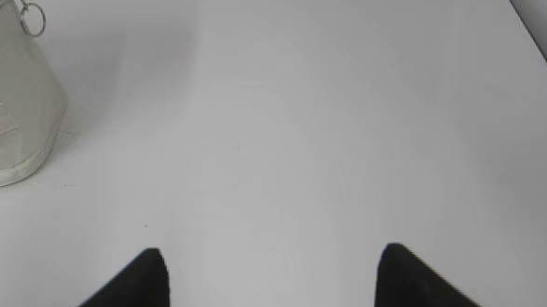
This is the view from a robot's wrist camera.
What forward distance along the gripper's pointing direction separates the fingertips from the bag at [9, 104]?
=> Roughly 11.8 inches ahead of the tips.
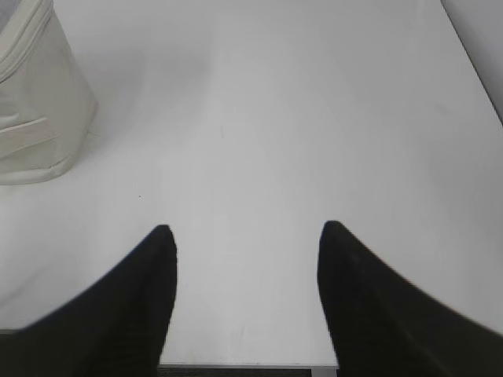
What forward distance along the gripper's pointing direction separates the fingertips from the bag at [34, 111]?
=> Roughly 10.1 inches ahead of the tips.
